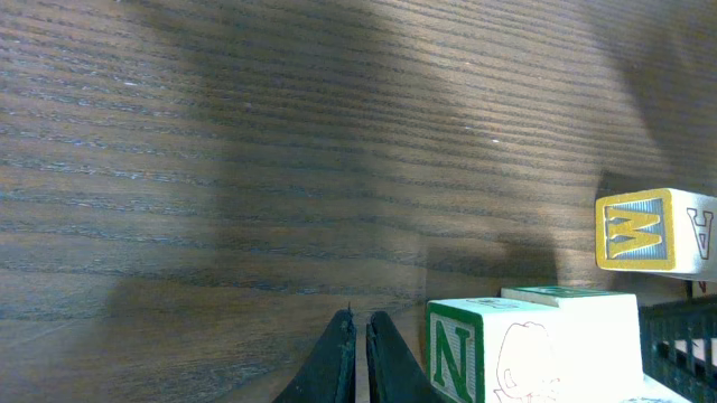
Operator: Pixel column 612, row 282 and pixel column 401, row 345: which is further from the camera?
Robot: Pixel column 612, row 282 is farther.
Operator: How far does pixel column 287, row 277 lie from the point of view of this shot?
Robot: It's about 107 millimeters away.
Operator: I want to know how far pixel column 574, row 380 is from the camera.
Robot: Depth: 102 millimeters.
